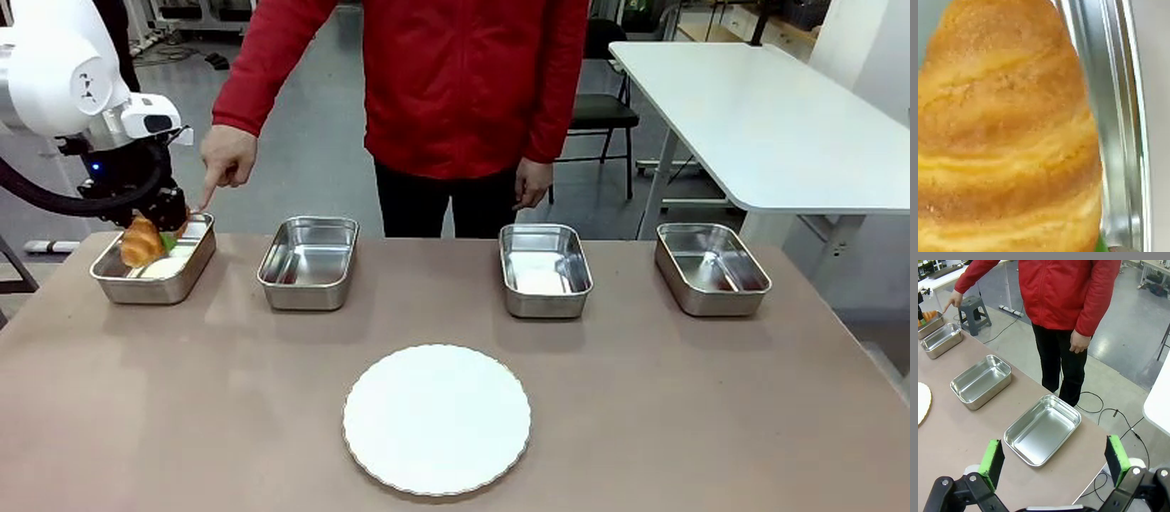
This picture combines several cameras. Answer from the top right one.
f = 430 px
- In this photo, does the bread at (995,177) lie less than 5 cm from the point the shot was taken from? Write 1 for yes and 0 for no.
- 0
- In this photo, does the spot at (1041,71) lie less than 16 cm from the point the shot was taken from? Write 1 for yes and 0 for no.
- 1
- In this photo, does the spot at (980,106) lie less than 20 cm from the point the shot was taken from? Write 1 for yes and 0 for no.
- 1
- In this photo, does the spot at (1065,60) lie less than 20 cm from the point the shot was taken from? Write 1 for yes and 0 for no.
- 1
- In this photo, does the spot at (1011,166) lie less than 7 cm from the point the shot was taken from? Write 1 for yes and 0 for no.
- 0
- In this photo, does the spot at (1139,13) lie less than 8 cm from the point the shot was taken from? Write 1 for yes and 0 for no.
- 0
